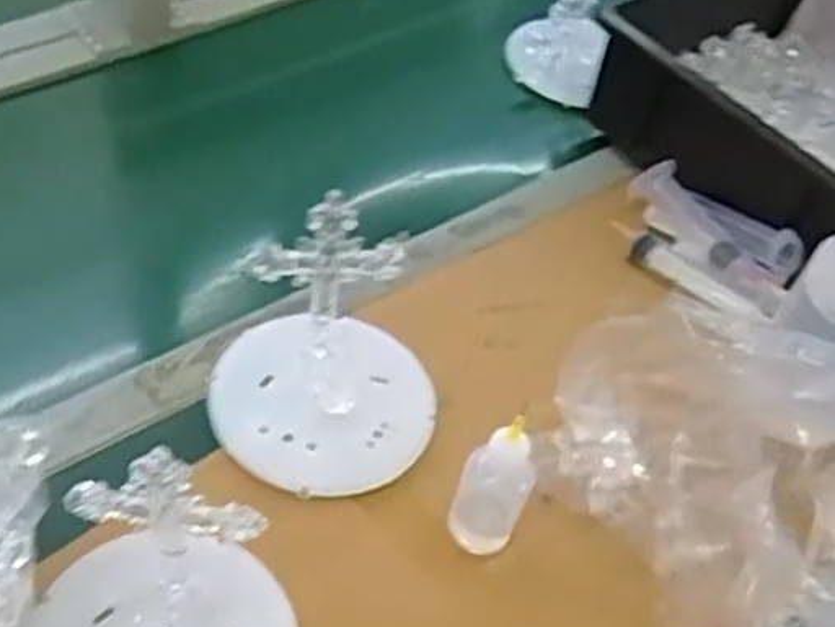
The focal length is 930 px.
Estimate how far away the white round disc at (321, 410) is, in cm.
54.3
